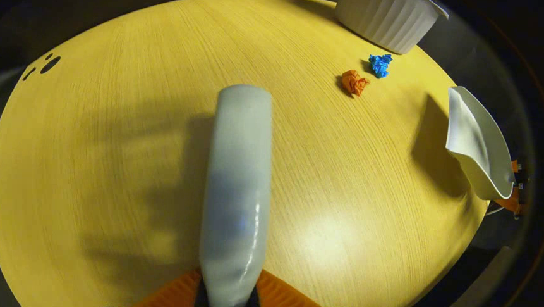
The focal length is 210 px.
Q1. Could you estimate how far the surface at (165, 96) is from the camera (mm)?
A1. 177 mm

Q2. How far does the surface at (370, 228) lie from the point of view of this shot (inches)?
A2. 6.7 in

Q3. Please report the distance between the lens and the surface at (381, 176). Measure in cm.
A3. 19.4 cm

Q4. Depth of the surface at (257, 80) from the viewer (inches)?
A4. 8.1 in

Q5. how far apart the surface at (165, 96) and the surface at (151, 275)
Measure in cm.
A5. 19.4 cm

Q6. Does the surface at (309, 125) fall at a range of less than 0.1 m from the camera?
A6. nope

